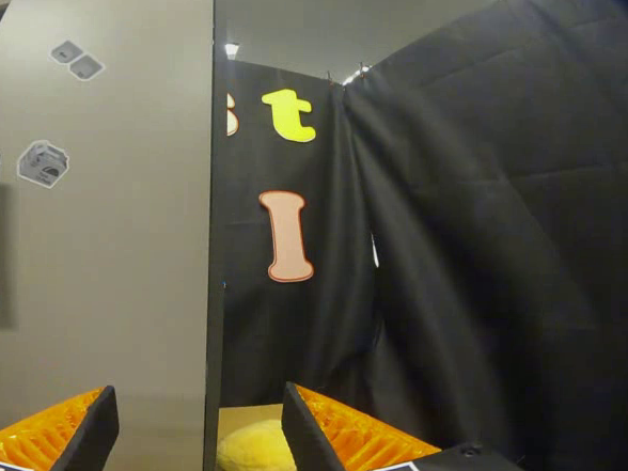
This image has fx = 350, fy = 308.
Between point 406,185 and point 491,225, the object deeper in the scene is point 406,185.
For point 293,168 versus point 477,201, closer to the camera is point 477,201.
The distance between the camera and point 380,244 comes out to forty-five inches.
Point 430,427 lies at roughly thirty-two inches from the camera.
